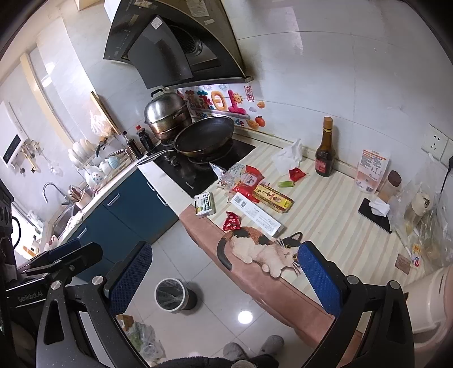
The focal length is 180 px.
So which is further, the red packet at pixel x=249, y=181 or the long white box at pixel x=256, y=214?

The red packet

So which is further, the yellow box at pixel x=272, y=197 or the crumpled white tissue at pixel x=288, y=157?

The crumpled white tissue

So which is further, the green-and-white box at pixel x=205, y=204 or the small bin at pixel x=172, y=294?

The small bin

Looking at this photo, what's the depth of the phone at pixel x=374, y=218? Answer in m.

0.395 m

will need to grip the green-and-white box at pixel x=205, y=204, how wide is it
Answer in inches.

3.2 in

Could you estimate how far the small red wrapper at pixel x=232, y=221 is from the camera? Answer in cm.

58.8 cm

